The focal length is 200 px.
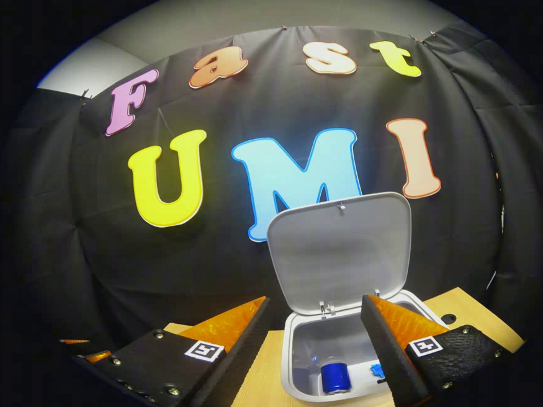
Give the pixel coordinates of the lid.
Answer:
[339,252]

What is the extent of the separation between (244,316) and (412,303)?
0.230m

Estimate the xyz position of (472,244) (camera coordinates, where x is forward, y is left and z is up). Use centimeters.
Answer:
(41.2, -70.5, -16.2)

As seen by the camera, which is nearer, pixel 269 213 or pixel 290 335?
pixel 290 335

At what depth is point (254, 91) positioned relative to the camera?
0.511m

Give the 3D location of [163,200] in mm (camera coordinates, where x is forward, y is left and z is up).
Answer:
(536, 332, 14)

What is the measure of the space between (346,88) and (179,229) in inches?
26.93

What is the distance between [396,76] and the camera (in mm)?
442

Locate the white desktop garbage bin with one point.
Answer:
(301,395)

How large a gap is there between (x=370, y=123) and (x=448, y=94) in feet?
1.397

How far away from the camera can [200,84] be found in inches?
21.12

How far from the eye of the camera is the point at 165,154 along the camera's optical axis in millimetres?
541

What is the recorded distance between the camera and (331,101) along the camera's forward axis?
485 mm

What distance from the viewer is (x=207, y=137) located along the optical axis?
52.7 cm

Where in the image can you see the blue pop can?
[335, 377]

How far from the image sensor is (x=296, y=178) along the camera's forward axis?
493 mm

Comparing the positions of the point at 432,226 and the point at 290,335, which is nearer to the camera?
the point at 290,335

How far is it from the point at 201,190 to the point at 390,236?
1.560 feet

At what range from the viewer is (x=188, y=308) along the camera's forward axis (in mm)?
537
